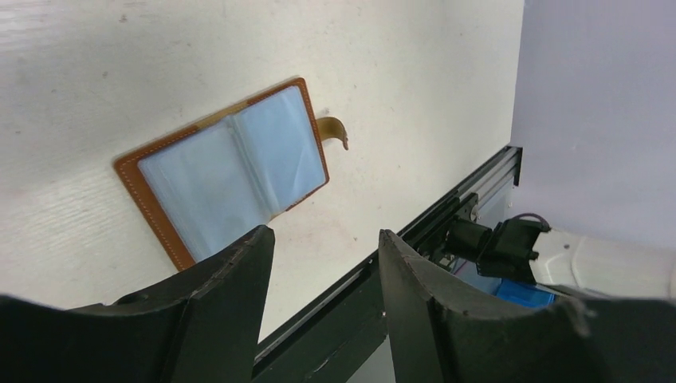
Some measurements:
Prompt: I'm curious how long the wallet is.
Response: around 158 mm

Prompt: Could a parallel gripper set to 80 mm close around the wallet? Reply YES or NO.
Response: NO

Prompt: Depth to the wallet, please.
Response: around 254 mm

